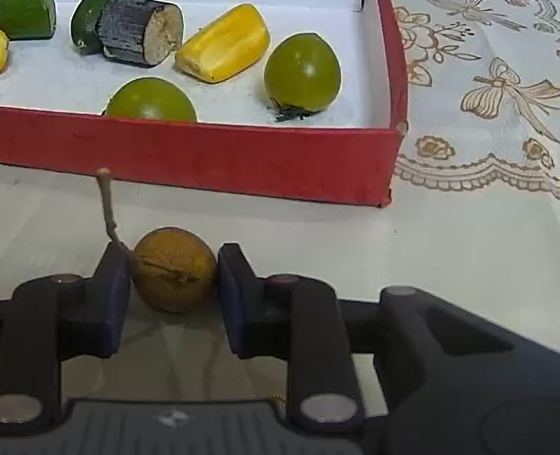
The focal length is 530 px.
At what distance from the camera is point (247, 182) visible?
19.9 cm

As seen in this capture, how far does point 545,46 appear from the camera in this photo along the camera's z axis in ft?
1.054

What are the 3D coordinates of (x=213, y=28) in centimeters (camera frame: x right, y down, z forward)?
(-3.2, -10.0, 25.6)

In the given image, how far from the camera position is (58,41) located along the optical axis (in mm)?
291

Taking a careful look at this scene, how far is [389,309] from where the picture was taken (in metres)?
0.090

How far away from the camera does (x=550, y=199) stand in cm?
21.2

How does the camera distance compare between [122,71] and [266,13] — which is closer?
[122,71]

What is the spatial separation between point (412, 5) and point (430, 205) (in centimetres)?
21.4

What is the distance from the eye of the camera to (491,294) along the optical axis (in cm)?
17.6

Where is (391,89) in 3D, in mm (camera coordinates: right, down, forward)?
(51, -59, 230)

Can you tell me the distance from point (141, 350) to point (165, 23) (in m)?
0.182

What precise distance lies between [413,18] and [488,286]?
22.9cm

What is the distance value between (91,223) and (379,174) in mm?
107

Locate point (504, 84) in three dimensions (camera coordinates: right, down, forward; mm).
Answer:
(129, -73, 278)

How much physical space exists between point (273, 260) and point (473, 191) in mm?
92

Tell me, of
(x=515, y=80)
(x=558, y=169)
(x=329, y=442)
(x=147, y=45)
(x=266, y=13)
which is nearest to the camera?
(x=329, y=442)

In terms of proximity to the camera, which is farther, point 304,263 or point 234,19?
point 234,19

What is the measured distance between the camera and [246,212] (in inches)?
7.92

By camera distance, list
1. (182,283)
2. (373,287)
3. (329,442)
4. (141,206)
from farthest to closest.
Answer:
(141,206) > (373,287) > (182,283) > (329,442)

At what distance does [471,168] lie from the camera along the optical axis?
22.5cm

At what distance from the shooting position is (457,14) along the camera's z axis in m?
0.351

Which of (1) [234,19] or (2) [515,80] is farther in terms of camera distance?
(2) [515,80]

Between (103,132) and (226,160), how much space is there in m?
0.046
